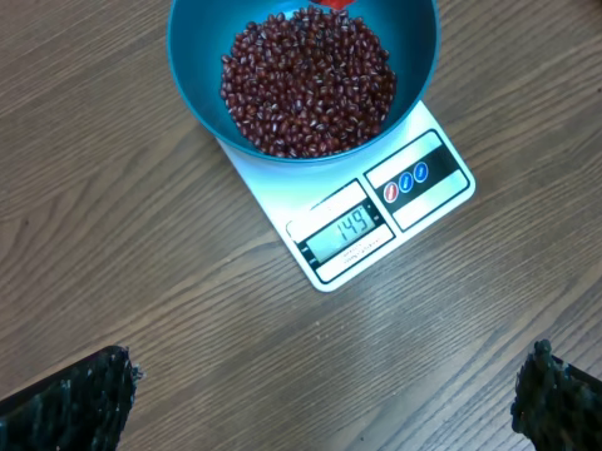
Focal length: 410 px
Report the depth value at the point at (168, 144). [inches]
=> 14.0 in from the camera.
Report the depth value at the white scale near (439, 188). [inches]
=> 12.3 in from the camera.
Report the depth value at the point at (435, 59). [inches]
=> 9.4 in from the camera.
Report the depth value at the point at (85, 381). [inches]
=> 3.2 in from the camera.
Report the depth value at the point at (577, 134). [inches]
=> 12.8 in from the camera.
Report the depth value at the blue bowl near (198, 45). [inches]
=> 11.1 in from the camera.
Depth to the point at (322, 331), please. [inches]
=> 12.6 in.
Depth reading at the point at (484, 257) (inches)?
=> Roughly 12.5 in from the viewpoint.
